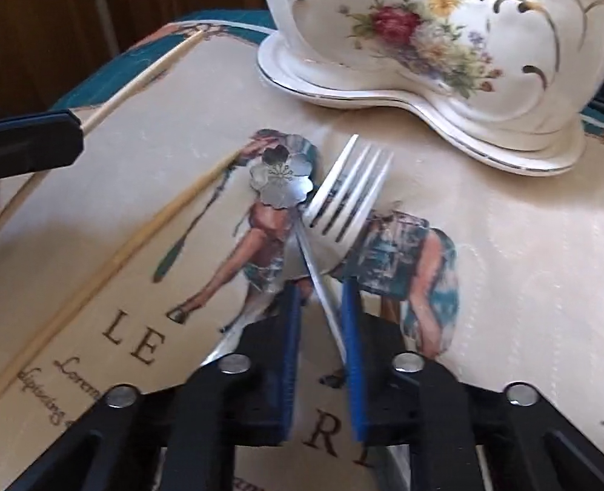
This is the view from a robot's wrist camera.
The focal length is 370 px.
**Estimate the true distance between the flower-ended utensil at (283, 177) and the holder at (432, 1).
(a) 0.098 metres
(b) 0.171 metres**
(a) 0.098 metres

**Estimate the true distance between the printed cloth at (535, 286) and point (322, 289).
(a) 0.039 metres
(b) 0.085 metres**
(b) 0.085 metres

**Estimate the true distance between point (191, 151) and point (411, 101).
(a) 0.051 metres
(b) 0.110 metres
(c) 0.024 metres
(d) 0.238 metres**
(b) 0.110 metres

